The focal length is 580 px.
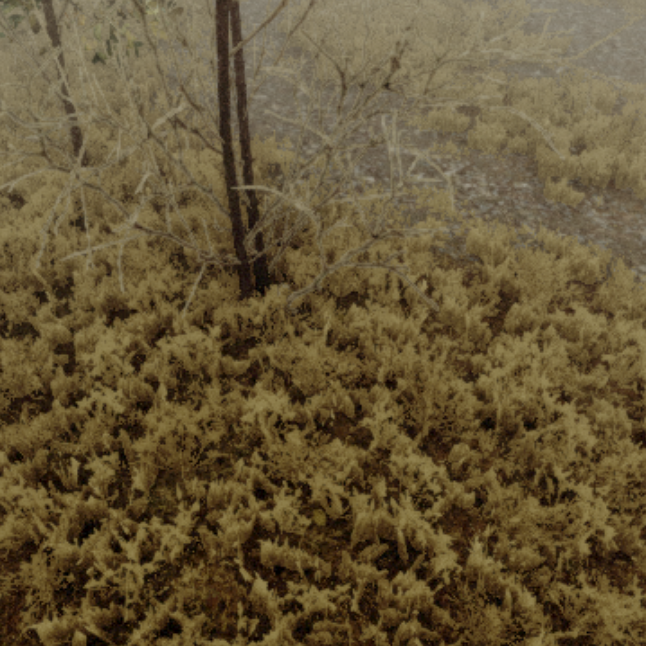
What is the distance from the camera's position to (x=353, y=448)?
513 centimetres

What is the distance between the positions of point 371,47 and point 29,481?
31.8 ft

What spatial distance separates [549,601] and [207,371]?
3.31 m

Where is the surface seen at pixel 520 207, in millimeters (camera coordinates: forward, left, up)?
(8204, -2748, 1652)

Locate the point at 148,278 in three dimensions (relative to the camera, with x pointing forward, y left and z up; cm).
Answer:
(584, 183, 48)

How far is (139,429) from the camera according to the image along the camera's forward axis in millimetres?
5381

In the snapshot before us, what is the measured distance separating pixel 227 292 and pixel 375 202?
265cm

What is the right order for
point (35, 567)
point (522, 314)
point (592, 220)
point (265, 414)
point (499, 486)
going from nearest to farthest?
point (35, 567)
point (499, 486)
point (265, 414)
point (522, 314)
point (592, 220)

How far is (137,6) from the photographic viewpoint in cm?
374

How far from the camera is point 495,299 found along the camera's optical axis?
6437 mm

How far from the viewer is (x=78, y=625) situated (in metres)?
4.06

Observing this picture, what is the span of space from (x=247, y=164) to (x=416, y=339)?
2.51 meters

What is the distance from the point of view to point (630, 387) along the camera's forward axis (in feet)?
18.9

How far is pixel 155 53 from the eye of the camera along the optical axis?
13.7 ft

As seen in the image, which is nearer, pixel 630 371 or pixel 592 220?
pixel 630 371

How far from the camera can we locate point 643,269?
24.2 ft

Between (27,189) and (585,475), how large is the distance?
7330 millimetres

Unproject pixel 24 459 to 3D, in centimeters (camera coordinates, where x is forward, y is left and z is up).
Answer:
(506, 268, -120)

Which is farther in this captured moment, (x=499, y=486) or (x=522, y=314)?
(x=522, y=314)

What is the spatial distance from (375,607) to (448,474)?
4.34 ft

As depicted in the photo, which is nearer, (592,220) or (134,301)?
(134,301)

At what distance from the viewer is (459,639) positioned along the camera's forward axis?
3.99m

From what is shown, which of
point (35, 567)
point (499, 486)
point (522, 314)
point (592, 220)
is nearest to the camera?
point (35, 567)
